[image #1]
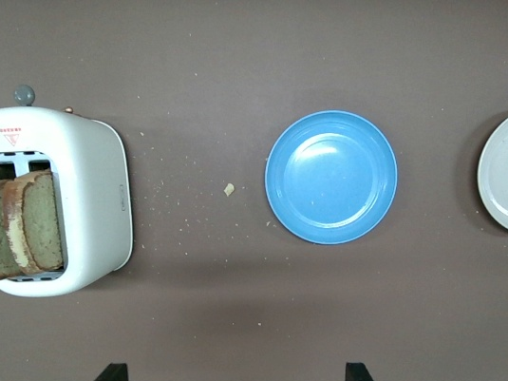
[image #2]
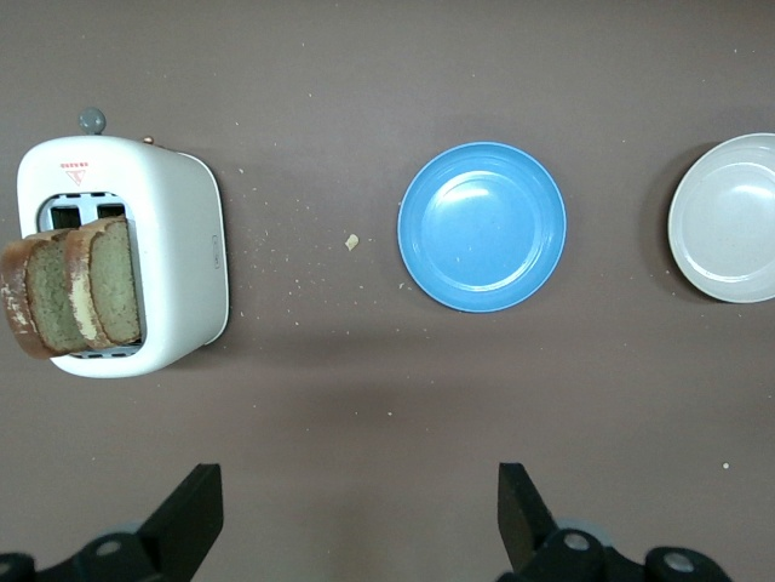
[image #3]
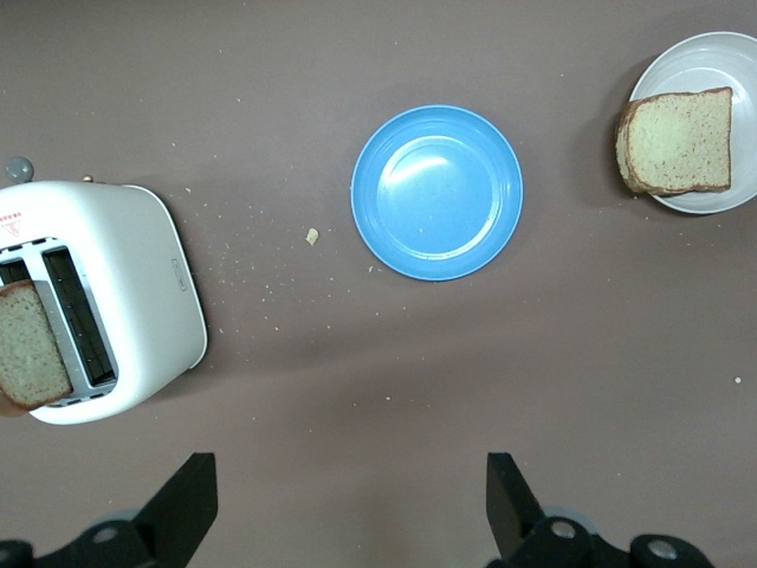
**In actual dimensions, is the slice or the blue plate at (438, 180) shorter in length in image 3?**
the slice

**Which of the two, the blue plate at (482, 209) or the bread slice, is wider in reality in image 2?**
the blue plate

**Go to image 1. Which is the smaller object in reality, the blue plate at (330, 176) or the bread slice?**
the bread slice

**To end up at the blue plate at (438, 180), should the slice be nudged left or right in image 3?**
left

